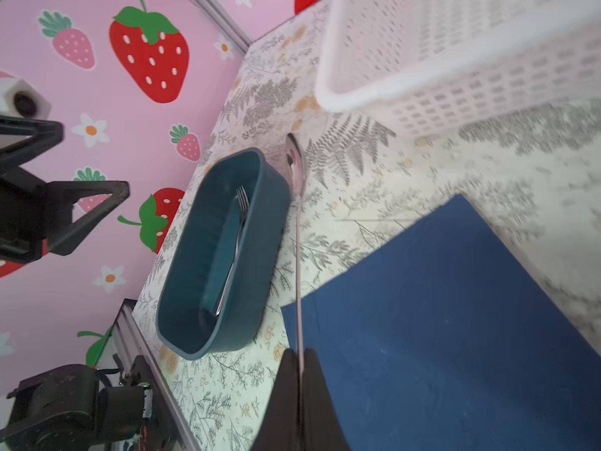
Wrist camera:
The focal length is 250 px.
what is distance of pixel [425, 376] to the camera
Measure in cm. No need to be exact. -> The depth is 18 cm.
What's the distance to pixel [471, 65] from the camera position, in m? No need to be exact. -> I'd say 0.13 m.
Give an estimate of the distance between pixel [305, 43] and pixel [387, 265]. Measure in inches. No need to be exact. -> Approximately 18 in.
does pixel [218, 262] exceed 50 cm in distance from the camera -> No.
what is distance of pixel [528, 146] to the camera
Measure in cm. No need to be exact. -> 19 cm or so.
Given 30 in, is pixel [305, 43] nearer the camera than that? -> Yes.
